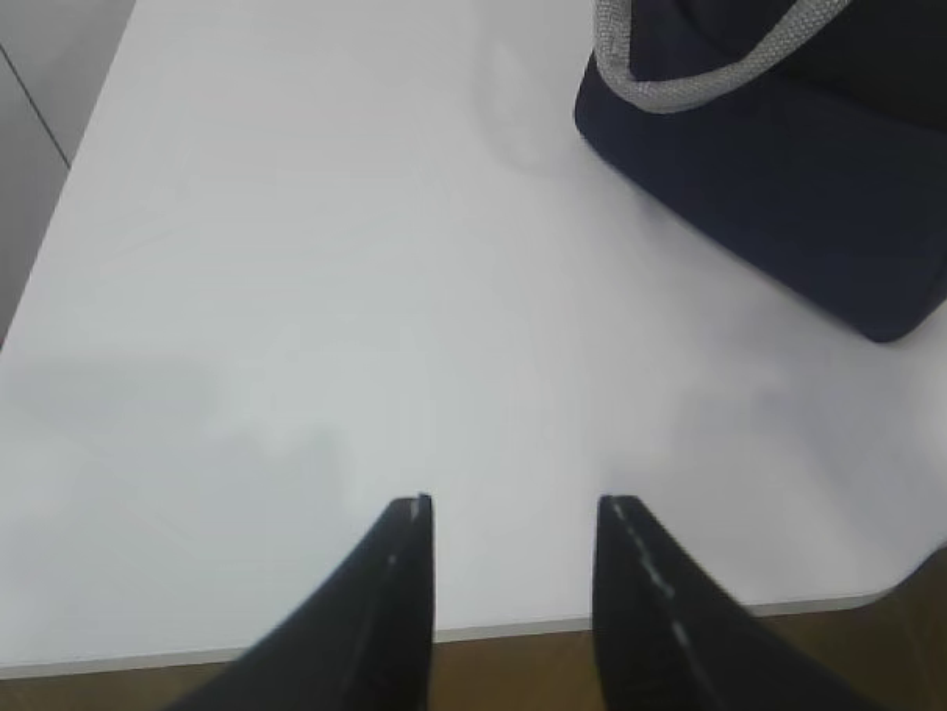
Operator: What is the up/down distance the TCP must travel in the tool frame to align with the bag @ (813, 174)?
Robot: up 2.2cm
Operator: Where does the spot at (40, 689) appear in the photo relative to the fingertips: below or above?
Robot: below
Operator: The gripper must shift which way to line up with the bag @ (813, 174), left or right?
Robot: right
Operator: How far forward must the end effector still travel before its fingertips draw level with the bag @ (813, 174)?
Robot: 24.7cm
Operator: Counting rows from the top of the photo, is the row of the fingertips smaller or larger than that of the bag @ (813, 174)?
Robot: larger
